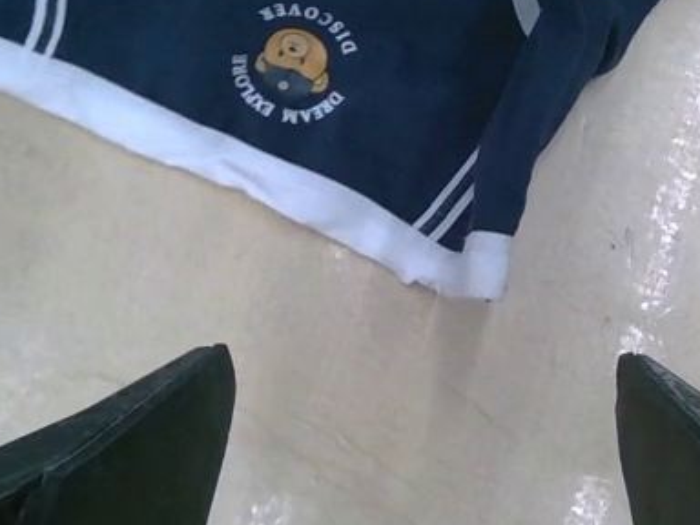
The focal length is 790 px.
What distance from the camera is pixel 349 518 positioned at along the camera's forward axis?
0.251m

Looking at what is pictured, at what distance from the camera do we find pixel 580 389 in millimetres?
250

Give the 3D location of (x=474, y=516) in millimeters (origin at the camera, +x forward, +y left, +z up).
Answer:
(249, -40, -81)

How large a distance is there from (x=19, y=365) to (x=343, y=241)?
0.106m

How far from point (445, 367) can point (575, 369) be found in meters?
0.042

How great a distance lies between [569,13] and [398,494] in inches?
6.29

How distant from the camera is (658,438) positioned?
0.112 metres

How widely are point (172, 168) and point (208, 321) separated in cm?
5.0

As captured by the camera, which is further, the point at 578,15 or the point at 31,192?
the point at 31,192

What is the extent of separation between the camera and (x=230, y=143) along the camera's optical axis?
0.257m

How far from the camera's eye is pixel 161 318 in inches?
10.14

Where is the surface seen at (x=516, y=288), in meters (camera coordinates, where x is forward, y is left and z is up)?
(0.253, -0.055, -0.009)

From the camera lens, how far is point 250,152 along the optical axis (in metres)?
0.257

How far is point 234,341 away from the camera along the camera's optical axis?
25.6cm

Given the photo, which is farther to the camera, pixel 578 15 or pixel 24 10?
pixel 24 10

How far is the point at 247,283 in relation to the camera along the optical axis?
0.844ft

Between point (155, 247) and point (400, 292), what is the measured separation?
78 mm

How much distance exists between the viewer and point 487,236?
23.8 centimetres

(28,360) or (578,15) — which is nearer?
(578,15)

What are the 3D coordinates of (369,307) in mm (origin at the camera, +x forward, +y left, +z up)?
(255, -7, -14)

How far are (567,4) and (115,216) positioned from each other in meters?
0.156
